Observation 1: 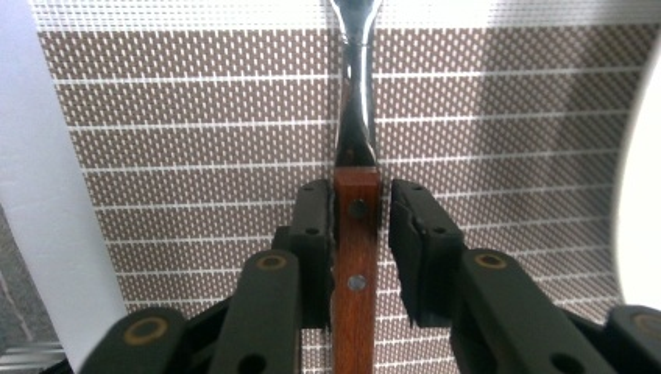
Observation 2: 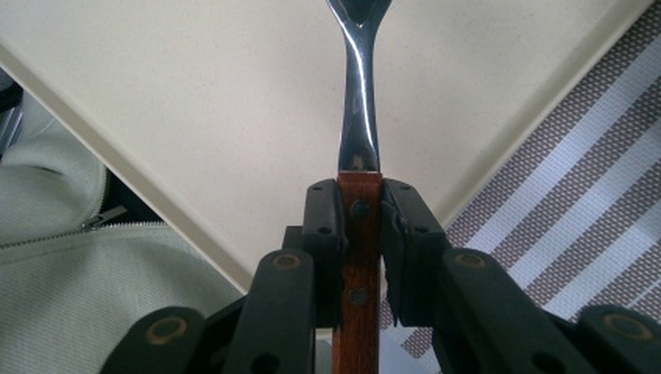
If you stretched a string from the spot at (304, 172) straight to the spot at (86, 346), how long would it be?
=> It comes to 18.1 cm.
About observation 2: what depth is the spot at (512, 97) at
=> Roughly 15.3 cm from the viewpoint.
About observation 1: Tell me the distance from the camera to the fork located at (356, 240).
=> Its depth is about 9.1 cm.
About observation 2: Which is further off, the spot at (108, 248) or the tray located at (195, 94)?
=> The spot at (108, 248), it's more distant.
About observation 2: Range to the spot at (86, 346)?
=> Its depth is about 21.4 cm.
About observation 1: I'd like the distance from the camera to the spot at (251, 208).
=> Somewhere near 11.2 cm.
